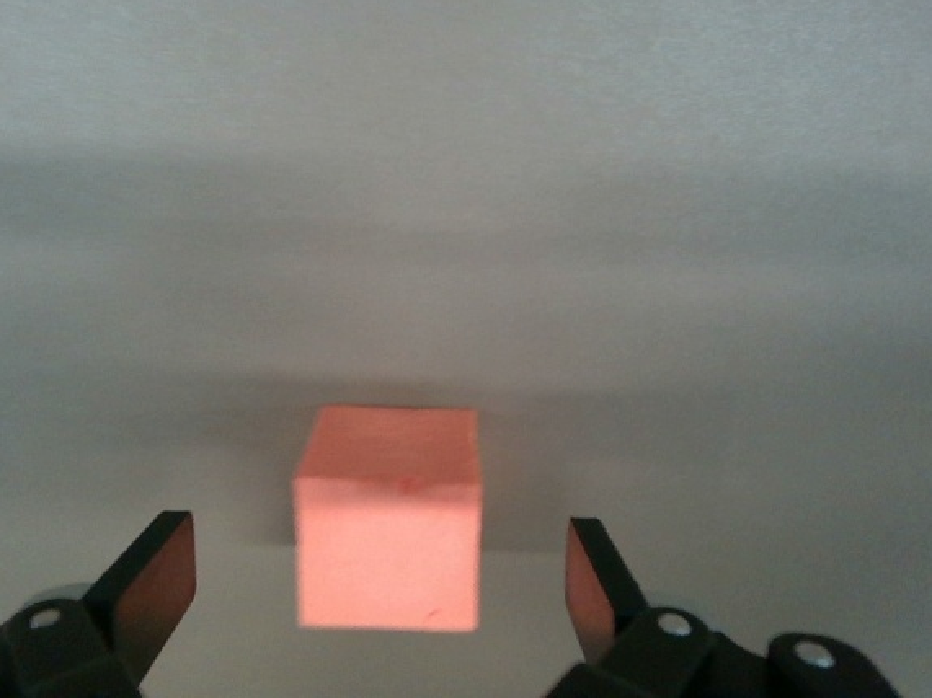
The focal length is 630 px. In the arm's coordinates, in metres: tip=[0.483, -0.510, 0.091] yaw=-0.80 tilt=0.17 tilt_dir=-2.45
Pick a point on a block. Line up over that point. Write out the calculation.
Block: pixel (389, 477)
Where the gripper would land: (392, 464)
Offset right in the image ≈ -0.001 m
Offset up in the image ≈ -0.001 m
Image right, in the arm's axes = (cos(yaw), sin(yaw)) = (cos(-0.80), sin(-0.80)) = (0.697, -0.717)
Image up, in the arm's axes = (-sin(yaw), cos(yaw)) = (0.717, 0.697)
Move = offset right * image right + offset up * image up = -0.001 * (0.697, -0.717) + (-0.001) * (0.717, 0.697) = (-0.001, 0.000) m
New position = tip + move = (0.483, -0.510) + (-0.001, 0.000) = (0.482, -0.510) m
Length of the move = sqrt((-0.001)^2 + 0.000^2) = 0.001 m
Lined up before moving (within 0.02 m)? 0.001 < 0.02, so yes
